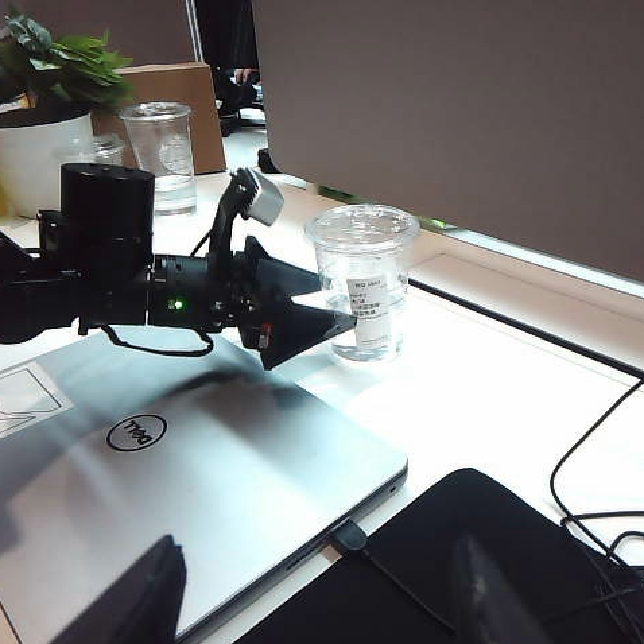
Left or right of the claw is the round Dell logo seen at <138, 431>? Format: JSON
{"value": "left"}

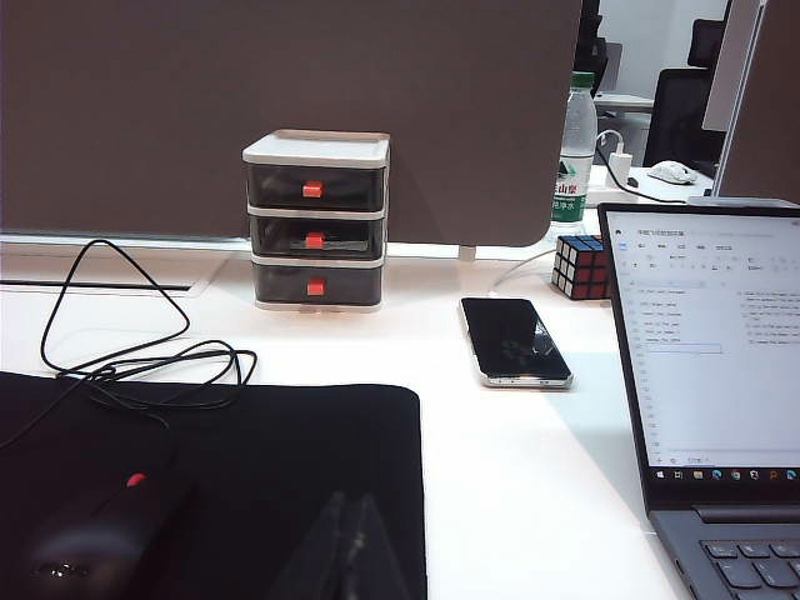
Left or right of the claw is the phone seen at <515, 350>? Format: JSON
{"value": "right"}

